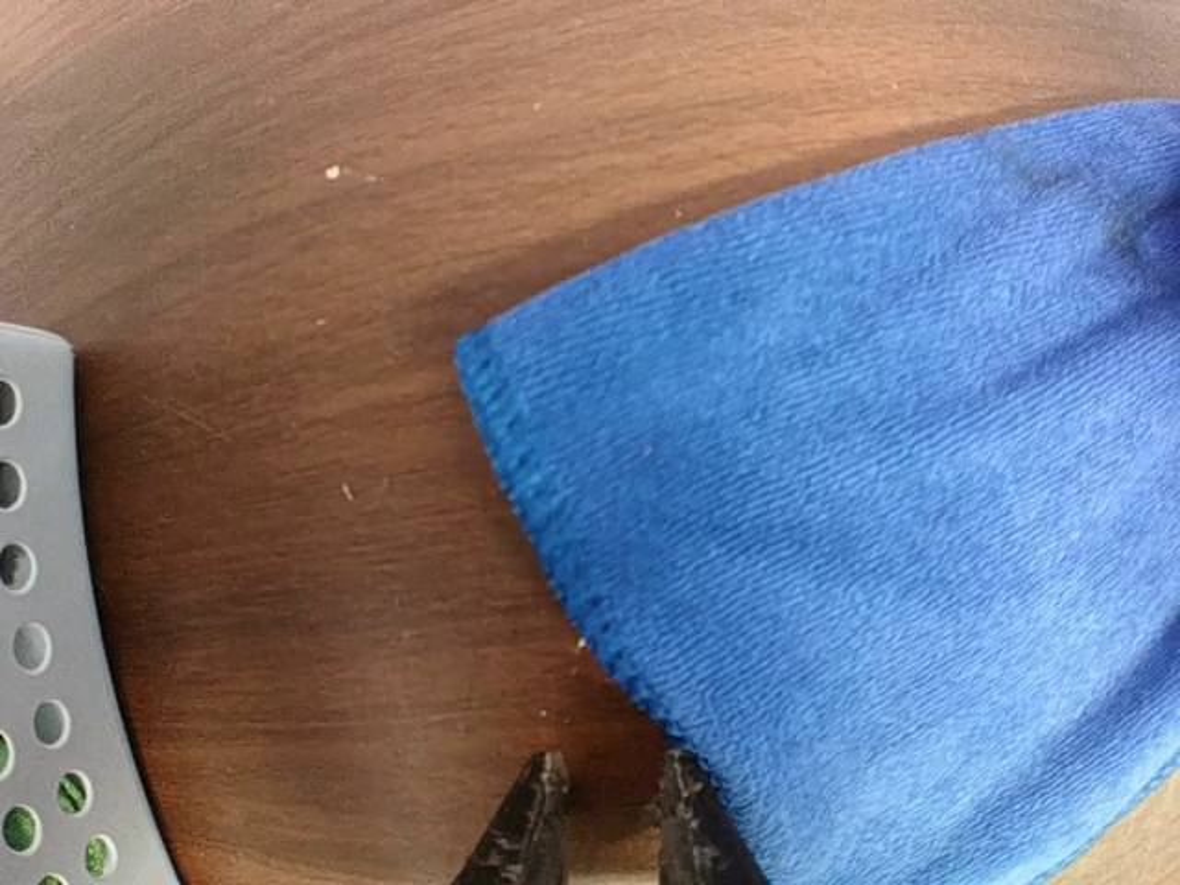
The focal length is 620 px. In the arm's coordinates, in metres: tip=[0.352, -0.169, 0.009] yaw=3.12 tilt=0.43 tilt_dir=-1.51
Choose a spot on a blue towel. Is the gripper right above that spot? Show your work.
Blue towel: pixel (834, 452)
Spot straight below the gripper: (612, 777)
Offset right in the picture ≈ 0.034 m
Offset up in the picture ≈ 0.055 m
Picture right, in the arm's axes = (cos(yaw), sin(yaw)) = (cos(3.12), sin(3.12)) = (-1.000, 0.022)
Picture up, in the arm's axes = (-sin(yaw), cos(yaw)) = (-0.022, -1.000)
Move = offset right × picture right + offset up × picture up = 0.034 × (-1.000, 0.022) + 0.055 × (-0.022, -1.000) = (-0.035, -0.054) m
New position = tip + move = (0.352, -0.169) + (-0.035, -0.054) = (0.317, -0.223) m
Length of the move = √((-0.035)² + (-0.054)²) = 0.064 m
Lined up (within 0.02 m)? 0.064 ≥ 0.02, so no
